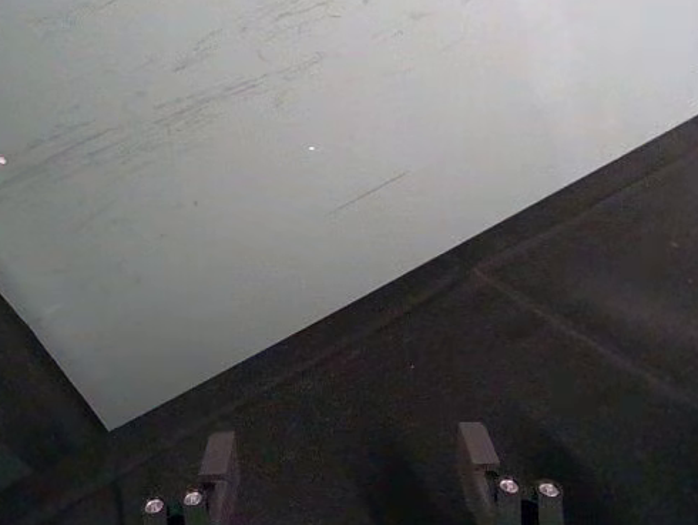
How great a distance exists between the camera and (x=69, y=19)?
1.844 ft

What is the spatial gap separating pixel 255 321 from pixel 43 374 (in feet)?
0.869

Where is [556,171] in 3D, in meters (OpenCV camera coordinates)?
(0.319, -0.140, 0.870)

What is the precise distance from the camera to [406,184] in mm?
778

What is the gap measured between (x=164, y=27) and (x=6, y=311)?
0.359m

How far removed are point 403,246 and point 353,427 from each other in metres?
0.497

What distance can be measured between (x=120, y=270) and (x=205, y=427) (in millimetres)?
362

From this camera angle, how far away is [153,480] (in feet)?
1.183

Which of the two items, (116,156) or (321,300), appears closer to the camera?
(116,156)

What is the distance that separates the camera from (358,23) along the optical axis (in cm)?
67.3

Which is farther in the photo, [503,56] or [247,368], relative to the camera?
[503,56]

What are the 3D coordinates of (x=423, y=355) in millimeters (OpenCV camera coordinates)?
(48, 59, 367)

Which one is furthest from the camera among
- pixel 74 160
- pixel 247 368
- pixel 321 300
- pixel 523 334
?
pixel 321 300

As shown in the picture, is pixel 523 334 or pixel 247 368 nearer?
pixel 523 334

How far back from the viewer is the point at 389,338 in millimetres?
392

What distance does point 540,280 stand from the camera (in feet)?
1.271

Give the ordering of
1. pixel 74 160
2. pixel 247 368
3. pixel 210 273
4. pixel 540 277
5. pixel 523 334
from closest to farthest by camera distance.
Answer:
pixel 523 334
pixel 540 277
pixel 247 368
pixel 74 160
pixel 210 273

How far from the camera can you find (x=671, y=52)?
2.883ft

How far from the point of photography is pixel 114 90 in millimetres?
603

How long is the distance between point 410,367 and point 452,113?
495 mm

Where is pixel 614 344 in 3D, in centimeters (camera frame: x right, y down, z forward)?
(15.0, 4.6, 32.5)

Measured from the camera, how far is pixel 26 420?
0.622 m

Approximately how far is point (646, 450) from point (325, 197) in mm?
527
